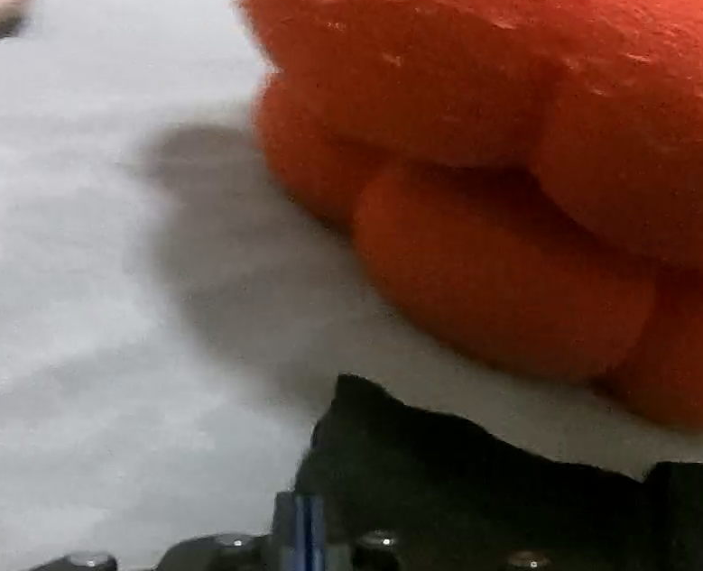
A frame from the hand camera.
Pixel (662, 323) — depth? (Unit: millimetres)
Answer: 281 millimetres.
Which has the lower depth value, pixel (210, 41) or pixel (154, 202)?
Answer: Pixel (154, 202).
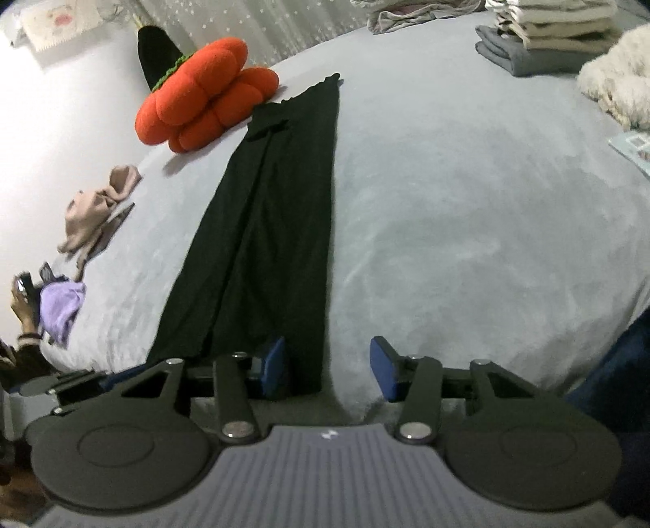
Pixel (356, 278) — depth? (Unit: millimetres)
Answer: 201 millimetres.
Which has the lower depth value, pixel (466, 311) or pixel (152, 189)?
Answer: Pixel (466, 311).
